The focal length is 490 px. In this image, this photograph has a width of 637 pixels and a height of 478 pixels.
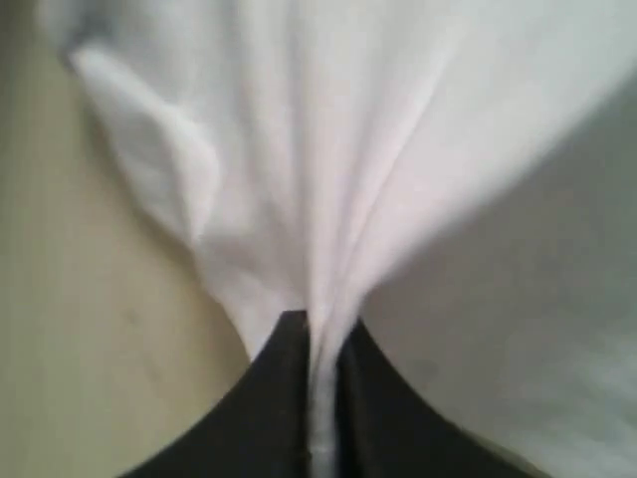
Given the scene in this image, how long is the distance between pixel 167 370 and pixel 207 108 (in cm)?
12.1

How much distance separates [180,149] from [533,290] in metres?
0.154

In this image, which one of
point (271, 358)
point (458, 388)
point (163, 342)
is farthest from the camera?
point (163, 342)

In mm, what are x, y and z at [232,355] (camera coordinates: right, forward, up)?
(-37, 218, -61)

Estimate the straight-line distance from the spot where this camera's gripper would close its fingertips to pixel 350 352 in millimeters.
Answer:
28

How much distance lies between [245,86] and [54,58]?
0.103 m

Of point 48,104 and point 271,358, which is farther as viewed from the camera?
point 48,104

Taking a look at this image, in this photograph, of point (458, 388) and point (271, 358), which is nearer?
point (271, 358)

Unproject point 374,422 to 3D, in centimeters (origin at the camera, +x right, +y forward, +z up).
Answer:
(0.8, 7.1, -3.0)

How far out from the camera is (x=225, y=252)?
21.0 centimetres

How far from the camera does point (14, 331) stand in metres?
0.250

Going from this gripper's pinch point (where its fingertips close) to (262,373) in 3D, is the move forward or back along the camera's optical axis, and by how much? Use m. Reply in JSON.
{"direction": "back", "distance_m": 0.033}

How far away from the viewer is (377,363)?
0.091 meters

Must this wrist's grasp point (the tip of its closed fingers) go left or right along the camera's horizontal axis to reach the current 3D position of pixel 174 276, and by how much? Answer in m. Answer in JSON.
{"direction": "left", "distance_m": 0.066}

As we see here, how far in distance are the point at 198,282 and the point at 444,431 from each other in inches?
6.55

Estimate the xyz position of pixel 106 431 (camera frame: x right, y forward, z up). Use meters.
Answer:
(-0.101, 0.239, -0.104)

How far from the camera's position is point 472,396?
186mm

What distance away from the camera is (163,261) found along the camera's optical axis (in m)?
0.225

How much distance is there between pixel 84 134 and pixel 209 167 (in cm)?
7.1

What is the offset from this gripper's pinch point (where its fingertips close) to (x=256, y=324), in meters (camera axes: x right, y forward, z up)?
(-0.028, 0.091, -0.014)

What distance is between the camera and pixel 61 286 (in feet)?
0.789

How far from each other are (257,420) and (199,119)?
0.546 ft

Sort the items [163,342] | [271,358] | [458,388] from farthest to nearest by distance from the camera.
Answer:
[163,342], [458,388], [271,358]

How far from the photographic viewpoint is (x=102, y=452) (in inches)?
9.46

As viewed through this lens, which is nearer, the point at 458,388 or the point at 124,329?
the point at 458,388

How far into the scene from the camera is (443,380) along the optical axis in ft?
0.616

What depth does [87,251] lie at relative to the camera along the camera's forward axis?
23.5 cm
